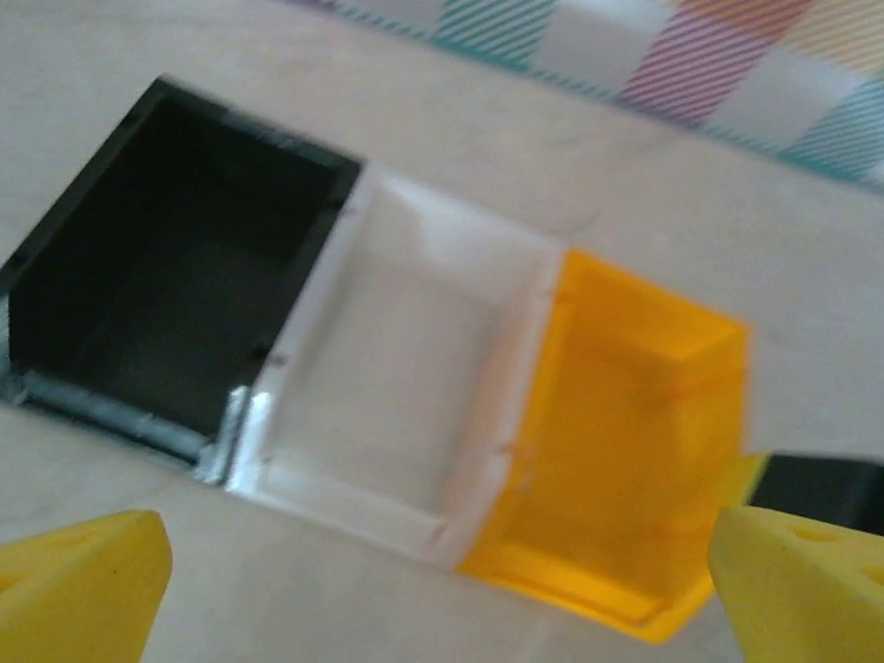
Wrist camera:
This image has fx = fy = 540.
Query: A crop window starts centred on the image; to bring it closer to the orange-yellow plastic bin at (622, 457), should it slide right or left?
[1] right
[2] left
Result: [1] right
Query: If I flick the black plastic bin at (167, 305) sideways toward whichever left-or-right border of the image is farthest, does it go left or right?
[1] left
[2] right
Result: [2] right
